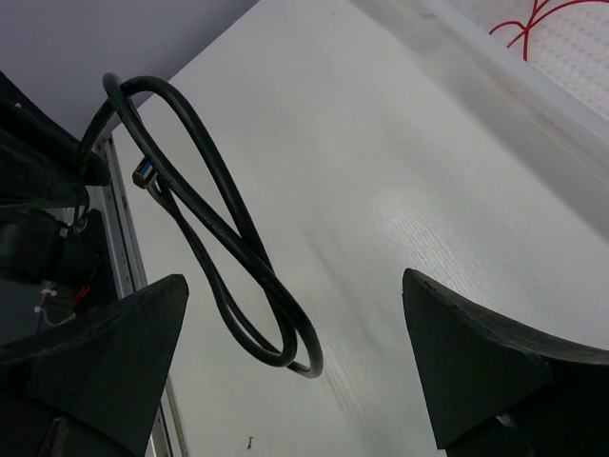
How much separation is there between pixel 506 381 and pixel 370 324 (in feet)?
0.926

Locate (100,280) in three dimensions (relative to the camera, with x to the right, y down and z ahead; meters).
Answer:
(-0.289, 0.069, 0.524)

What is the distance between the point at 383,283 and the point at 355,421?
12.3cm

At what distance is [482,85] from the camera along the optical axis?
0.379m

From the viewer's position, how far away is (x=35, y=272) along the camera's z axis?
45.6 cm

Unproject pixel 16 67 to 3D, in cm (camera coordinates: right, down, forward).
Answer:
(-45.0, -25.5, 57.7)

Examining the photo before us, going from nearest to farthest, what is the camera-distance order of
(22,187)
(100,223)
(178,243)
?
(22,187), (178,243), (100,223)

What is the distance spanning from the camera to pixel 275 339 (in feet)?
1.261

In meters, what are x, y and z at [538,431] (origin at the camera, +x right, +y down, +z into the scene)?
(0.040, 0.034, 0.064)

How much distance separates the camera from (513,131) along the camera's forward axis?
0.350 meters

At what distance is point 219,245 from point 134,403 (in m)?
0.365

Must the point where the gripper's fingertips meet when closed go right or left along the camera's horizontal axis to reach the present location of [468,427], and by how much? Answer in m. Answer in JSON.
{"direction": "right", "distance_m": 0.044}

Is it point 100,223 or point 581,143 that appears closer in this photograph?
point 581,143

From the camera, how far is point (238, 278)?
432 mm

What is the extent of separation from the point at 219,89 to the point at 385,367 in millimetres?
460

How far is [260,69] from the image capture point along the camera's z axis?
1.781 ft

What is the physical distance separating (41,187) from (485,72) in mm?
397

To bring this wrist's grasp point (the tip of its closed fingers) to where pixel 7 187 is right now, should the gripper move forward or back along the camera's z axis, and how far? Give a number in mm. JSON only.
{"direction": "forward", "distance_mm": 33}

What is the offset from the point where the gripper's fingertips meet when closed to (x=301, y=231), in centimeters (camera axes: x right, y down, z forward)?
(-0.1, -1.8, 26.7)

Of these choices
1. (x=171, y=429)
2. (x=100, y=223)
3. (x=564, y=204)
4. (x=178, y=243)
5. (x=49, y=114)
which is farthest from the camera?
(x=49, y=114)

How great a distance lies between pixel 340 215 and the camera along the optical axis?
401 millimetres

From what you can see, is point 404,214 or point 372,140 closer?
point 404,214

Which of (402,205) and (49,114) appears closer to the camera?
(402,205)

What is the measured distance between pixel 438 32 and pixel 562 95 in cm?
15.9

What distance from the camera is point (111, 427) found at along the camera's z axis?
0.296 ft

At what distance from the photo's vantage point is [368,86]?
17.49 inches

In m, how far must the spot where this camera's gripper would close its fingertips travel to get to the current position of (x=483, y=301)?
0.227
